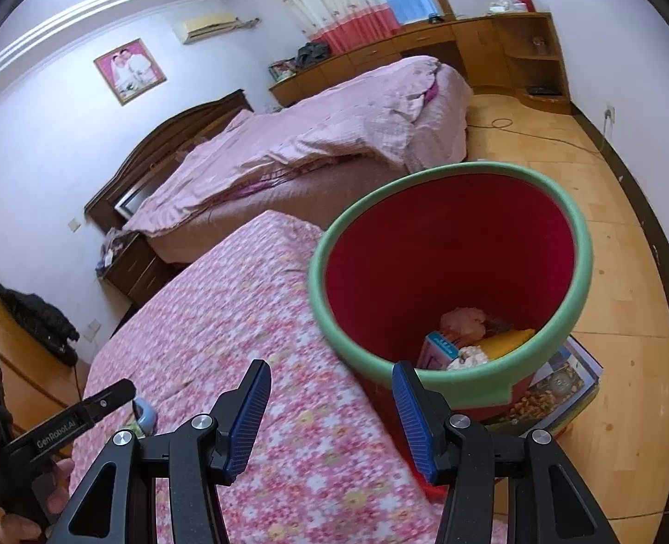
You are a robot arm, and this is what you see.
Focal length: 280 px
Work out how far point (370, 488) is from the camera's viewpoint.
Roughly 127 mm
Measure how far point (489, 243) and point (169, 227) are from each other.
Roughly 1602 mm
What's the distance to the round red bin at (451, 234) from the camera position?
Roughly 328 mm
